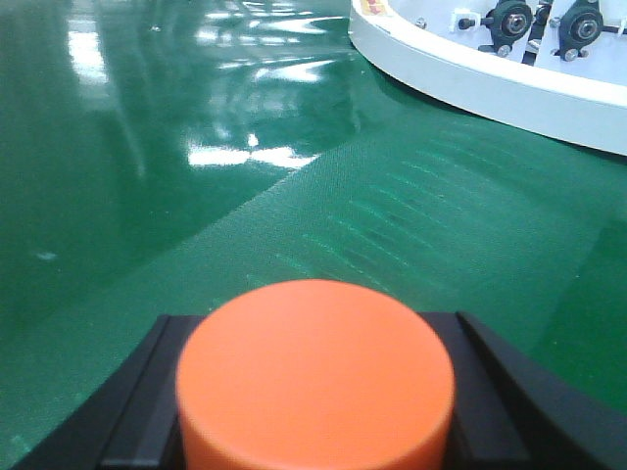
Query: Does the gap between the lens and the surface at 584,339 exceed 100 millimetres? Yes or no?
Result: yes
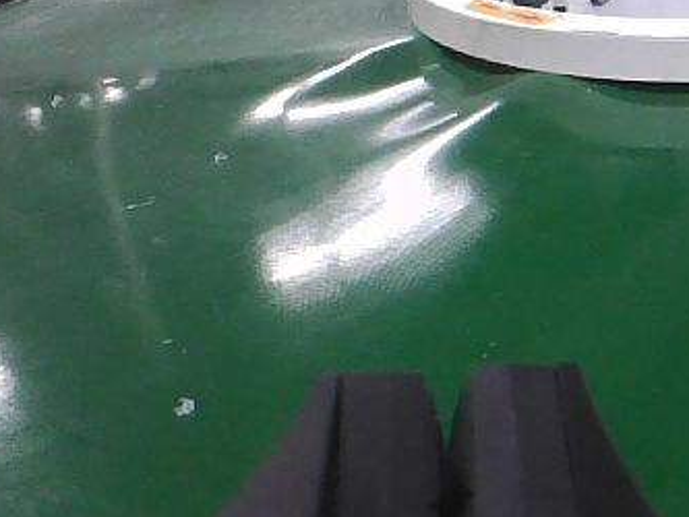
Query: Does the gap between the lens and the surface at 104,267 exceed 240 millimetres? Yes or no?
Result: yes
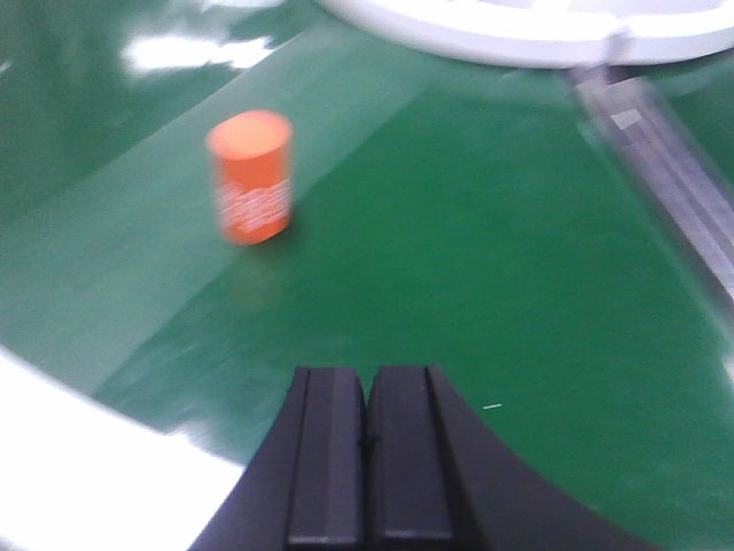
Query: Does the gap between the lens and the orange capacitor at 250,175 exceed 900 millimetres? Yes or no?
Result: no
